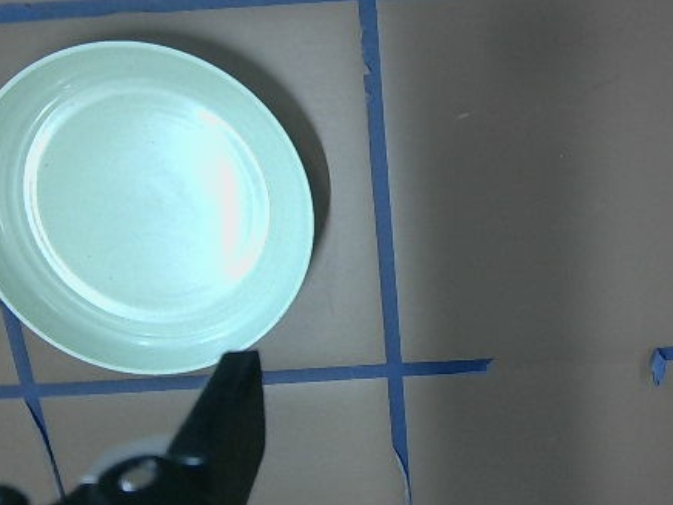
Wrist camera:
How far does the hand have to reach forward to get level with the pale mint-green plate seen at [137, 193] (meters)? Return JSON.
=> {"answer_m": 0.263}
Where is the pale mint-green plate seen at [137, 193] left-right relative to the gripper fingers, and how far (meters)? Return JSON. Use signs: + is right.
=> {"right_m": -0.186}
